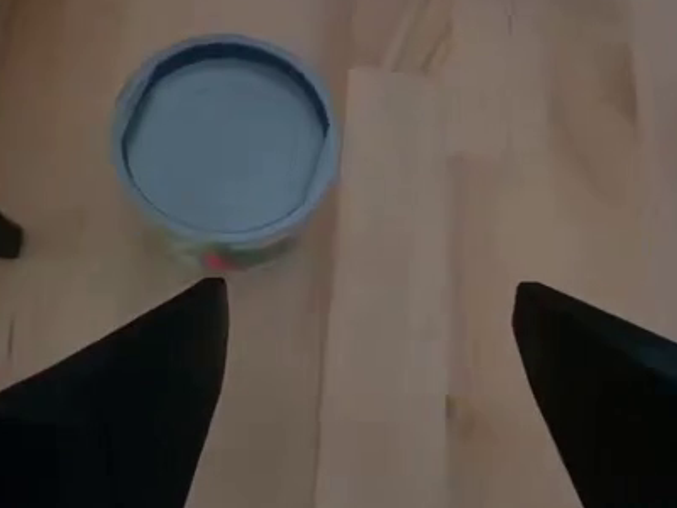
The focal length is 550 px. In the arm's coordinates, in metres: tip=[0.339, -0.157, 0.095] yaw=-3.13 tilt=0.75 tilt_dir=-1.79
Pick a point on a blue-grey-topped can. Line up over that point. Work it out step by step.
Blue-grey-topped can: pixel (225, 136)
Where the gripper would land: (309, 367)
Offset right in the picture ~ -0.034 m
Offset up in the picture ~ 0.060 m
Picture right, in the arm's axes = (cos(yaw), sin(yaw)) = (cos(-3.13), sin(-3.13)) = (-1.000, -0.012)
Picture up, in the arm's axes = (-sin(yaw), cos(yaw)) = (0.012, -1.000)
Move = offset right * picture right + offset up * picture up = -0.034 * (-1.000, -0.012) + 0.060 * (0.012, -1.000) = (0.035, -0.060) m
Goal = tip + move = (0.339, -0.157) + (0.035, -0.060) = (0.374, -0.217) m
Length of the move = sqrt(0.035**2 + (-0.060)**2) = 0.069 m
Lined up already (within 0.02 m)? 0.069 >= 0.02, so no
